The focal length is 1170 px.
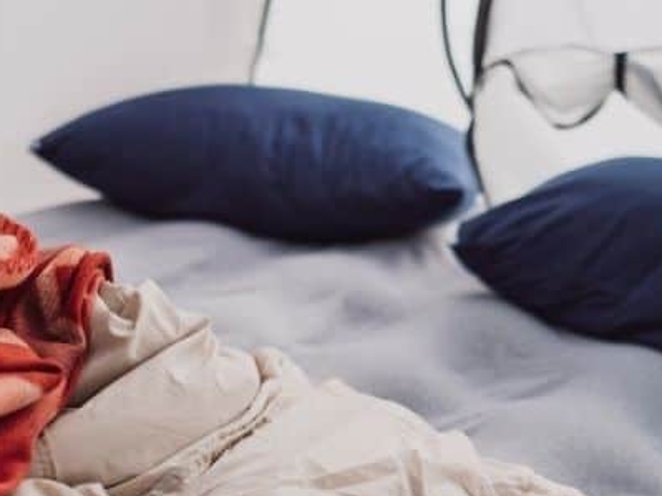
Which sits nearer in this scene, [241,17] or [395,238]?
[395,238]

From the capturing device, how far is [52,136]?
6.39ft

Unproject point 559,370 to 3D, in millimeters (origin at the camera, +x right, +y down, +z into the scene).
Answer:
(277, 148, 1422)

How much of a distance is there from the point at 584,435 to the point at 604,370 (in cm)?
16

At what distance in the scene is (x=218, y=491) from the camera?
2.98 feet

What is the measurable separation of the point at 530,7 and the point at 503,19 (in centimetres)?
5

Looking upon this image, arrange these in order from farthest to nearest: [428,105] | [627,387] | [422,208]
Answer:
[428,105] > [422,208] > [627,387]

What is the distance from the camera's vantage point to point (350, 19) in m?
2.08

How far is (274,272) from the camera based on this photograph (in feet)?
5.43

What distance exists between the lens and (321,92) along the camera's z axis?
2084mm

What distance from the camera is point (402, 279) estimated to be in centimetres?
168

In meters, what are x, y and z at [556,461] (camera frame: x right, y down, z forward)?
(0.23, 0.22, 1.21)

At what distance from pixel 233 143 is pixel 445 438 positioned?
0.91m

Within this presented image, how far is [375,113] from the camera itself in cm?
187

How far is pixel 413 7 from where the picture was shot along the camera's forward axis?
6.52 feet

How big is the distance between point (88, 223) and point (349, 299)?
489 mm

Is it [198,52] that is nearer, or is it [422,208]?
[422,208]

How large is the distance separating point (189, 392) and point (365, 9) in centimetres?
120

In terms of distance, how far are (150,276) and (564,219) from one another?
0.57m

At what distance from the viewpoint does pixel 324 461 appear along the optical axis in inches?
36.6

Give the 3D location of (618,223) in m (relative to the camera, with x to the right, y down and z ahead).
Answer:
(0.37, -0.03, 1.50)

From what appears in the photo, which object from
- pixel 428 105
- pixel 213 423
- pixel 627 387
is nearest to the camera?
pixel 213 423

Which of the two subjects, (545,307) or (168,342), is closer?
(168,342)
